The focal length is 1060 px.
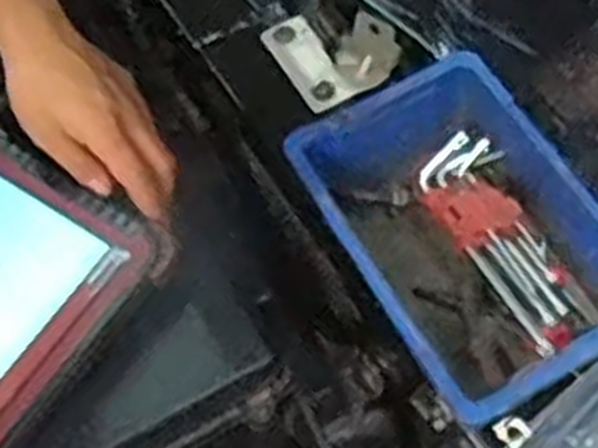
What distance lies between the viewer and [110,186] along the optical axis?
72.9 centimetres

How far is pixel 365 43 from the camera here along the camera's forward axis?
0.825 m

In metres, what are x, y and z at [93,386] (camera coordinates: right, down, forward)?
(-0.135, 0.107, 0.706)

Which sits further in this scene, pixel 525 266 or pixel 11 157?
pixel 11 157

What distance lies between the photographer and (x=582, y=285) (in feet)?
2.333

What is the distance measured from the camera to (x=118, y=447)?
0.716 metres

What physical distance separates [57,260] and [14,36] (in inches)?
5.91

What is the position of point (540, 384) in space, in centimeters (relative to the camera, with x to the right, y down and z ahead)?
(13.9, 9.2, 61.6)

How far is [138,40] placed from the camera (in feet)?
3.037

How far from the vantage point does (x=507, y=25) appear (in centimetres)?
77.5

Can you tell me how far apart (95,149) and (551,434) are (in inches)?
13.35

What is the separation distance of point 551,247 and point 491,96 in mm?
112

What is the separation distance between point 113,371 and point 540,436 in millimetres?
282

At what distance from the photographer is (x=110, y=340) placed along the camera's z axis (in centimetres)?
71.1

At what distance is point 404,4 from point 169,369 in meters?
0.306

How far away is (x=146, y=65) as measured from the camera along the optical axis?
0.929 metres

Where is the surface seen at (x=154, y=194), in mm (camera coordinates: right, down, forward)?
(-98, -20, 721)

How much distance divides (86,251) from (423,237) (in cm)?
23.0

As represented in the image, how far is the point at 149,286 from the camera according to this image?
2.362 feet
